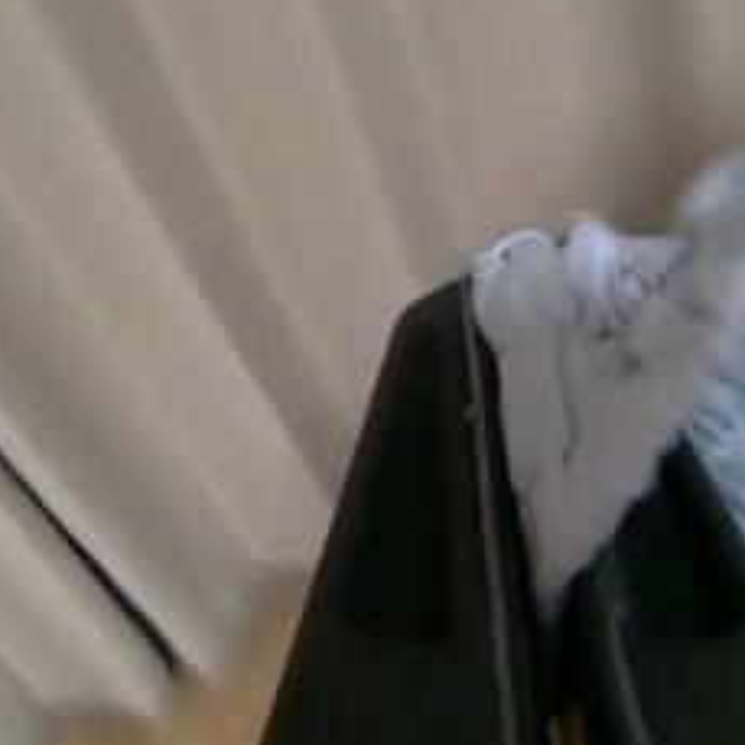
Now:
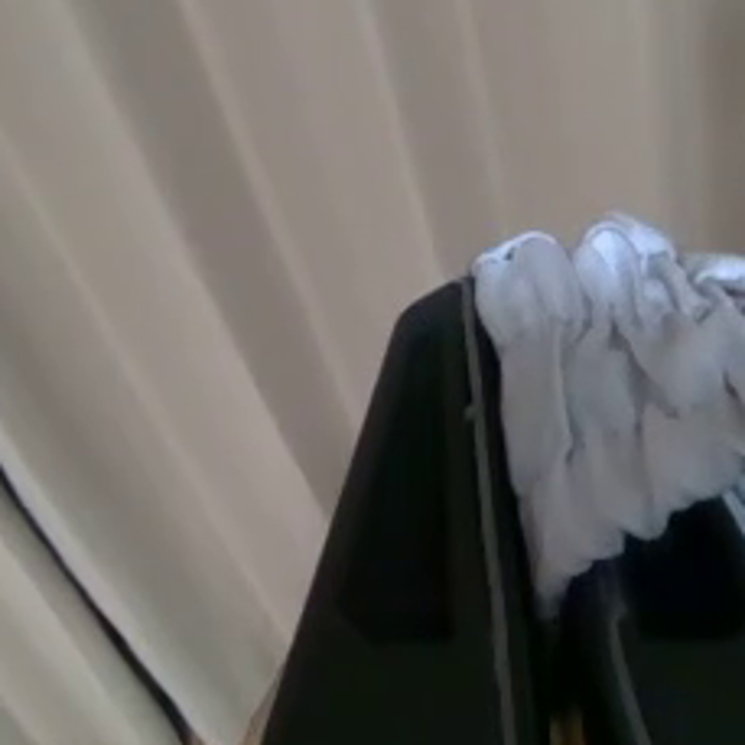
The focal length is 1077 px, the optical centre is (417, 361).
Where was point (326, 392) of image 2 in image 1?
[282, 319]
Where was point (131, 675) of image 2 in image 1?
[117, 611]
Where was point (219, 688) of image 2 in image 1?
[206, 616]
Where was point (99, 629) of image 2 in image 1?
[81, 568]
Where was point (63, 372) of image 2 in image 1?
[22, 316]
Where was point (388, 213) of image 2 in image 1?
[326, 135]
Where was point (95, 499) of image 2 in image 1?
[66, 439]
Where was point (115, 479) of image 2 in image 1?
[83, 419]
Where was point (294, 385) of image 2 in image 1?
[250, 314]
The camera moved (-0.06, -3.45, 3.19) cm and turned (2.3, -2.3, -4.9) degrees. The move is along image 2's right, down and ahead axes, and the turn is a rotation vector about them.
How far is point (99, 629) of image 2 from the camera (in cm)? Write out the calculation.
Match in image 1: (81, 568)
Lens distortion: small
With the camera's turn undone = (81, 568) rotated by (-2.3, 2.3, 4.9) degrees = (107, 583)
Parallax in y = 583 - 629 = -46 px
Pixels from centre = 583 - 361 = 222 px
Depth = (focal length × move down - pixels from centre × move ahead) / parallax = (1077 × (-3.45) - 222 × 3.19) / (-46) = (-3715.65 - 708.18) / (-46) = -4423.83 / (-46) = 96.2 cm
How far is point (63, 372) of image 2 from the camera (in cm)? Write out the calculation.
Match in image 1: (22, 316)
Lens distortion: small
With the camera's turn undone = (22, 316) rotated by (-2.3, 2.3, 4.9) degrees = (74, 328)
Parallax in y = 328 - 372 = -44 px
Pixels from centre = 328 - 361 = -33 px
Depth = (focal length × move down - pixels from centre × move ahead) / parallax = (1077 × (-3.45) - (-33) × 3.19) / (-44) = (-3715.65 - (-105.27)) / (-44) = -3610.38 / (-44) = 82.1 cm
